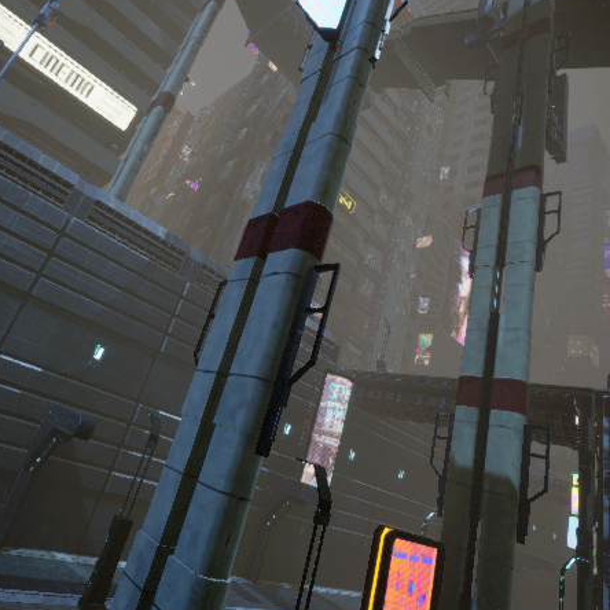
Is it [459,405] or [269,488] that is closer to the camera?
[459,405]

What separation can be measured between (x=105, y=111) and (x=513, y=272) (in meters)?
28.0

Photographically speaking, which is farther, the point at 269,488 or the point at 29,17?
the point at 29,17

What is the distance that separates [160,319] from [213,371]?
40.5 feet

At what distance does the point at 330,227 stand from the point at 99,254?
13035mm

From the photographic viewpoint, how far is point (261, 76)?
46641 millimetres

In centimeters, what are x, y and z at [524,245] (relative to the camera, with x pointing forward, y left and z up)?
(1746, -816, 233)

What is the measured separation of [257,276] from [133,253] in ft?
39.2

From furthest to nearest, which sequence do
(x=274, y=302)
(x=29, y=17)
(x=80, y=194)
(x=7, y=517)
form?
(x=29, y=17)
(x=80, y=194)
(x=7, y=517)
(x=274, y=302)

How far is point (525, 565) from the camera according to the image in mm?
41872

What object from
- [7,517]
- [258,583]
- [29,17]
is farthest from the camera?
[29,17]

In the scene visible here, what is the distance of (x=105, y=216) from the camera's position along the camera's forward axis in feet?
61.4

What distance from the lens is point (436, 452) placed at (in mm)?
35886

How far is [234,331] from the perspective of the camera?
8637 mm

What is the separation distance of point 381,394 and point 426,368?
32608 millimetres

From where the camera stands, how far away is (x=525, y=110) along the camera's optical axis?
66.0ft

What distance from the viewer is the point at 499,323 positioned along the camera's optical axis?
55.3 feet

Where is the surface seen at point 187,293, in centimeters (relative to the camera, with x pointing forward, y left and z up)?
(2080, 574, 60)

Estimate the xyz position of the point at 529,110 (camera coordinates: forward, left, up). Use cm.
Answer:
(1997, -981, 865)

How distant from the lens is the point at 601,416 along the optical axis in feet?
74.2

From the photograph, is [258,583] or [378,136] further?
[378,136]

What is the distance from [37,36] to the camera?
83.9 ft

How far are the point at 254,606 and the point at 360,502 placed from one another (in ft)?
38.2
